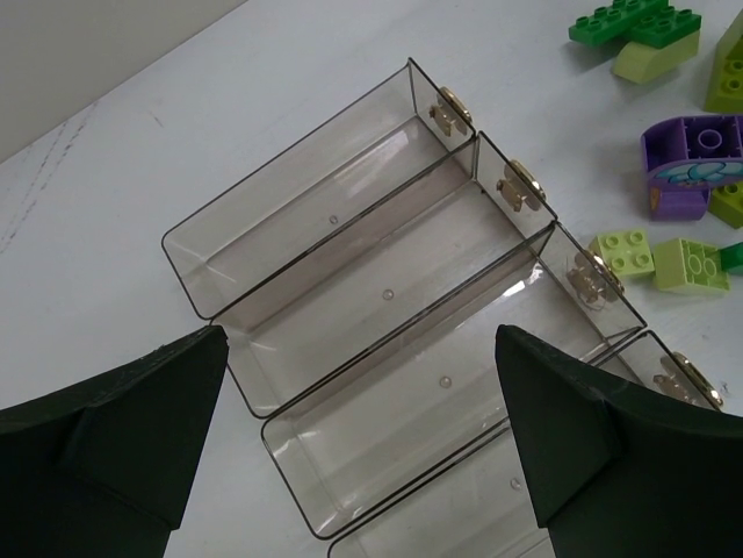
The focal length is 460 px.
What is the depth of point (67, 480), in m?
0.076
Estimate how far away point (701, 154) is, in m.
0.280
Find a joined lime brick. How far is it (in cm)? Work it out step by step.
Location: (622, 250)
Edge pixels: (620, 230), (623, 275)
Span in the image = sqrt((623 - 620)**2 + (275 - 230)**2) = 45 px
Physical span ~ 3.2 cm
Depth = focal length * physical span / span in the image = 460 * 3.2 / 45 = 32.7 cm
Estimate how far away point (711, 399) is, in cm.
25.6
